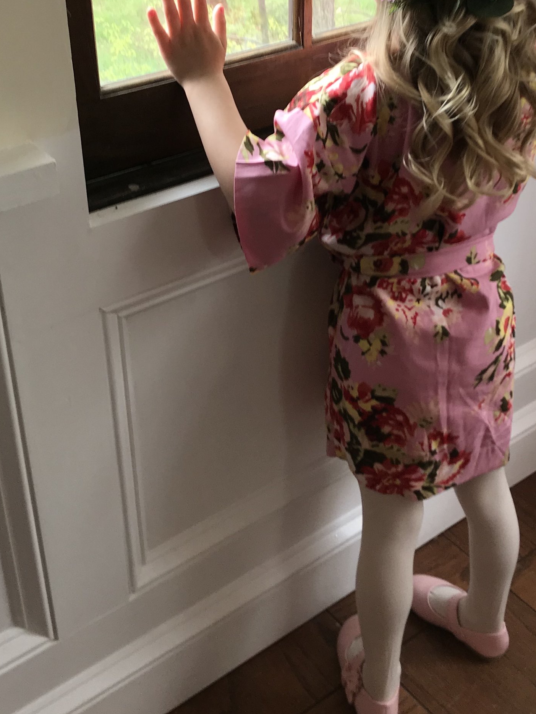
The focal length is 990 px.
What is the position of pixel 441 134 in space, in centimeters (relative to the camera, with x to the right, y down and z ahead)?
(17, -22, 95)

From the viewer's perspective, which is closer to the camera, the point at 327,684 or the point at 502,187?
the point at 502,187

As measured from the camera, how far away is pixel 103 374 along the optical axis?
1141mm

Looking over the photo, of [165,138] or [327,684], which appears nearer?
[165,138]

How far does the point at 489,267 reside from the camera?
1.18 metres

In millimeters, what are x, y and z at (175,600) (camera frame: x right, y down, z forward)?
(-123, 326, 1400)

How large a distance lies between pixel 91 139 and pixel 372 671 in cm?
80

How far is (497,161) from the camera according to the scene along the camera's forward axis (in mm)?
980

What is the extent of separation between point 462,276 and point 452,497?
63cm

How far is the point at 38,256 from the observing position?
39.9 inches

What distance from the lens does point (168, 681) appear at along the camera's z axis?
1.44 m

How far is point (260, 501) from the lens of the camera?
4.67 feet

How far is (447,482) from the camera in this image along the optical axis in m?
1.25

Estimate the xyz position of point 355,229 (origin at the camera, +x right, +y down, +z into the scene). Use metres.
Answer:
(0.10, -0.14, 1.11)

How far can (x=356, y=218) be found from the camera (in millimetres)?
1094

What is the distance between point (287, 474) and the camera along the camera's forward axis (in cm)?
144

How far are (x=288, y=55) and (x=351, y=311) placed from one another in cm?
31

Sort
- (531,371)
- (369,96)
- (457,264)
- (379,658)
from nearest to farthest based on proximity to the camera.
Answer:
1. (369,96)
2. (457,264)
3. (379,658)
4. (531,371)

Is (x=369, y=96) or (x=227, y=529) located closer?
(x=369, y=96)

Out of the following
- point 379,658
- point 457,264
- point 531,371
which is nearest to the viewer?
point 457,264

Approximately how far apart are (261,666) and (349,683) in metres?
0.14

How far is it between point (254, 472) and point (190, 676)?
0.31 metres

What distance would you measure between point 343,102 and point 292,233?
0.48ft
